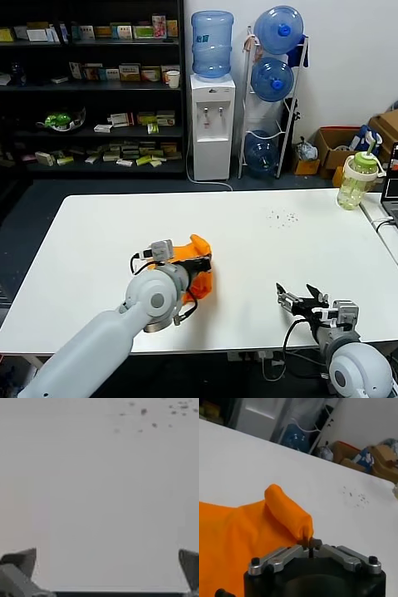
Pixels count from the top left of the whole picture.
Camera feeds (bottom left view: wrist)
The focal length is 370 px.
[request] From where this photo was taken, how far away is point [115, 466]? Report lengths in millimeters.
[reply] 417
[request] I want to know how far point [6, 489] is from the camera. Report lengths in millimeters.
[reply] 412
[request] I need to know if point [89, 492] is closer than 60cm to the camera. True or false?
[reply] True
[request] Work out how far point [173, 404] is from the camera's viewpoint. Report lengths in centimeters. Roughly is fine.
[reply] 51
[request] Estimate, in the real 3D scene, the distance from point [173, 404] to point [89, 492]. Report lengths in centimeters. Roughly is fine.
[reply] 21
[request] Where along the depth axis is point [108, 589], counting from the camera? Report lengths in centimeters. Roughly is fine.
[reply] 29
